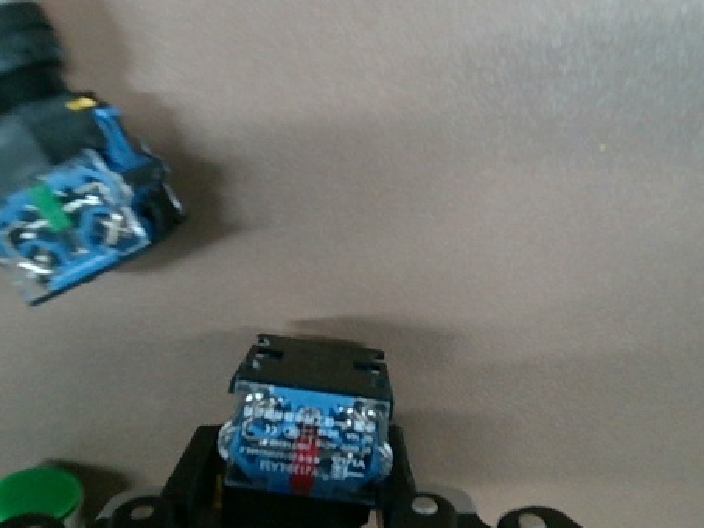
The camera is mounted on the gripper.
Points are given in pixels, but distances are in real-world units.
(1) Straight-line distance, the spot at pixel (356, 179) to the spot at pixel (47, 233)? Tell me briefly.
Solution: 7.2 cm or so.
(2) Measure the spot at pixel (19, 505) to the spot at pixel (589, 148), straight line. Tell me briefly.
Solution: Roughly 17.2 cm in a straight line.
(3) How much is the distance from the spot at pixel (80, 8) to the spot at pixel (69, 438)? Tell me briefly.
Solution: I get 11.9 cm.
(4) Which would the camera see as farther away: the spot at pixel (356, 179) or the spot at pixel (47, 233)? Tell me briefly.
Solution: The spot at pixel (356, 179) is further away.
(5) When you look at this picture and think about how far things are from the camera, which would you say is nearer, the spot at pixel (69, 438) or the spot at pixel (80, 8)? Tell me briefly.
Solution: It looks like the spot at pixel (80, 8) is nearer.
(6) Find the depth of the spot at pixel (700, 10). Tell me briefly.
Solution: Close to 13.5 cm.
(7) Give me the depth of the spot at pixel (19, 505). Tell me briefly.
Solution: Estimated at 15.8 cm.
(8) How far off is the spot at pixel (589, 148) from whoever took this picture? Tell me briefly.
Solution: 14.4 cm, roughly.
